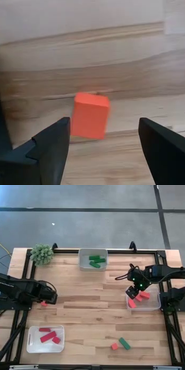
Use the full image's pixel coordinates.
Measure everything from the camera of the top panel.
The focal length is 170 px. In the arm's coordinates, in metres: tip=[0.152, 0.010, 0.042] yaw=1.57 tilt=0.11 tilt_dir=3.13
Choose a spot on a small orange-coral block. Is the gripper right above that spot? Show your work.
Small orange-coral block: at (90, 115)
Spot straight below the gripper: (104, 110)
Error right in the image ≈ -0.011 m
Error up in the image ≈ -0.004 m
Image right, in the arm's axes = (cos(yaw), sin(yaw)) = (cos(1.57), sin(1.57)) = (0.001, 1.000)
Image up, in the arm's axes = (-sin(yaw), cos(yaw)) = (-1.000, 0.001)
Move = error right × image right + error up × image up = -0.011 × (0.001, 1.000) + (-0.004) × (-1.000, 0.001) = (0.004, -0.011) m
Target = tip + move = (0.152, 0.010) + (0.004, -0.011) = (0.156, -0.001) m
Distance to move = √(0.004² + (-0.011)²) = 0.012 m
Lined up (within 0.02 m)? 0.012 < 0.02, so yes
